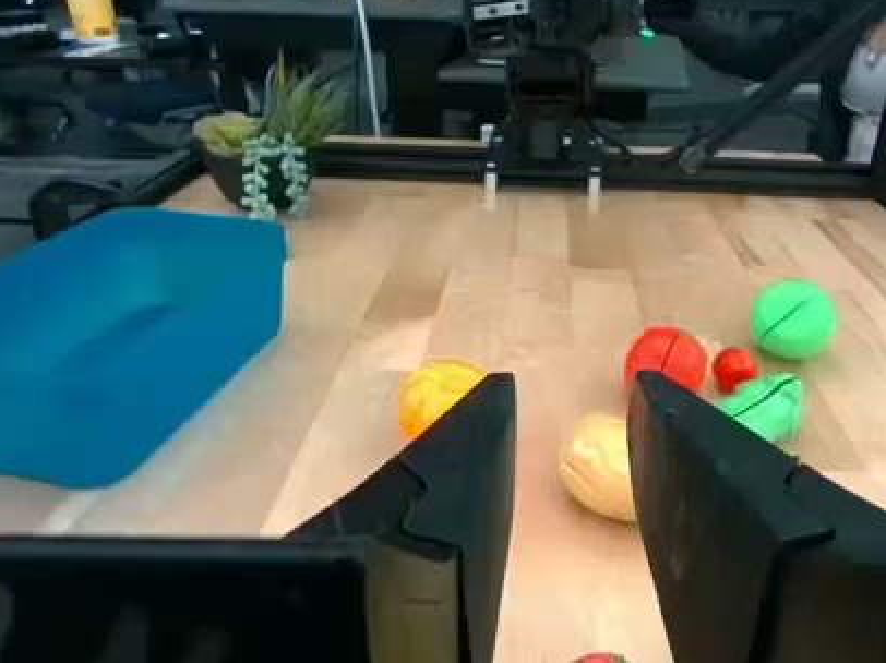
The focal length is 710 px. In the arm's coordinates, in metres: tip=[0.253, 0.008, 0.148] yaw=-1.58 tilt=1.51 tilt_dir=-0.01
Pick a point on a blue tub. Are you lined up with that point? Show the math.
Blue tub: at (36, 391)
Where the gripper would land, going straight down: below the picture
Offset right in the picture: about -0.201 m
Offset up in the picture: about 0.153 m
Picture right, in the arm's axes = (cos(yaw), sin(yaw)) = (cos(-1.58), sin(-1.58)) = (-0.009, -1.000)
Picture up, in the arm's axes = (-sin(yaw), cos(yaw)) = (1.000, -0.009)
Move = offset right * picture right + offset up * picture up = -0.201 * (-0.009, -1.000) + 0.153 * (1.000, -0.009) = (0.155, 0.200) m
Target = tip + move = (0.253, 0.008) + (0.155, 0.200) = (0.408, 0.208) m
Length of the move = sqrt(0.155^2 + 0.200^2) = 0.253 m
Lined up (within 0.02 m)? 0.253 >= 0.02, so no
